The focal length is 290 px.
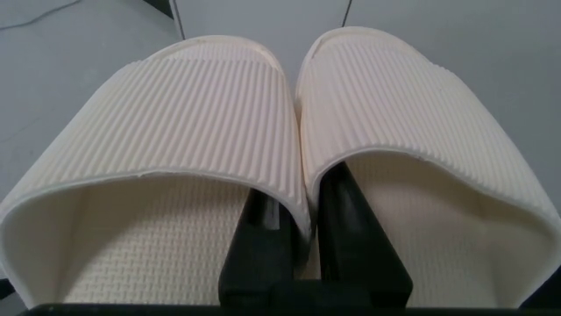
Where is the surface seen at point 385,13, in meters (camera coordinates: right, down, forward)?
(0.101, -0.136, 0.270)

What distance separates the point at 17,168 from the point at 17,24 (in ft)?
1.86

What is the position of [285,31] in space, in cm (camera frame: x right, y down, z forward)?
(0.8, -16.0, 36.3)

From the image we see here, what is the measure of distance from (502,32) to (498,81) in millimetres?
43

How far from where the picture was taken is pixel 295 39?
14.24 inches

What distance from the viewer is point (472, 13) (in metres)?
0.23

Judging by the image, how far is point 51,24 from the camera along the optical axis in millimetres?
984

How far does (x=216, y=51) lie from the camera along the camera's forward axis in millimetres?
172

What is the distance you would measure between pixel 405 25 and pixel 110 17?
1088 millimetres

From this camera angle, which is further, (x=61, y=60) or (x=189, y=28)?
(x=61, y=60)

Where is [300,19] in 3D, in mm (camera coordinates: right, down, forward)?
(25, -162, 336)

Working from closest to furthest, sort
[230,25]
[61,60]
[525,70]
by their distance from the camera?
[525,70]
[230,25]
[61,60]

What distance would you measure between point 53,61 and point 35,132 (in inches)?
10.31

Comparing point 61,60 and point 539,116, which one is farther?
point 61,60

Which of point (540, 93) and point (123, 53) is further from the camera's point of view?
point (123, 53)

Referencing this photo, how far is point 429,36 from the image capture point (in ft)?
0.85

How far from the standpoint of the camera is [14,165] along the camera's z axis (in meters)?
0.78

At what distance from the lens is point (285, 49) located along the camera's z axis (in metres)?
0.39

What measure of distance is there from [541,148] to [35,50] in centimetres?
129.4

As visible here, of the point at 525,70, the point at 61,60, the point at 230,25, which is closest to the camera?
the point at 525,70

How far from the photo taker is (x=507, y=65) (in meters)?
0.24

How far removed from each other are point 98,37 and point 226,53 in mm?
1042

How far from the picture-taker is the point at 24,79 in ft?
2.92
